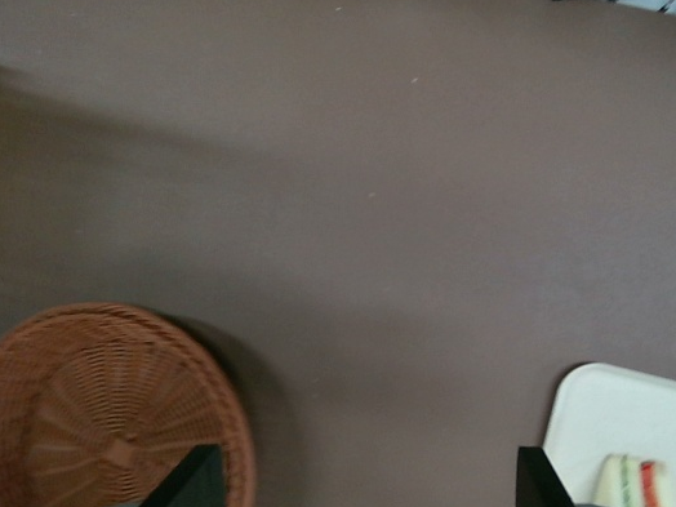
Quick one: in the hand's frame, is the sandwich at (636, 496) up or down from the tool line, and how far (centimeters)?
down by 16.7
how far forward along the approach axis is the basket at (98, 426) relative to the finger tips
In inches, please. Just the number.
12.0
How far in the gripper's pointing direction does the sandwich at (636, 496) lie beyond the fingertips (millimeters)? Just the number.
242
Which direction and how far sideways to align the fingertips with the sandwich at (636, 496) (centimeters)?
right by 20.9
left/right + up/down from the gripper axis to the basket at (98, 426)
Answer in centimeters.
left by 29.1 / down by 13.1
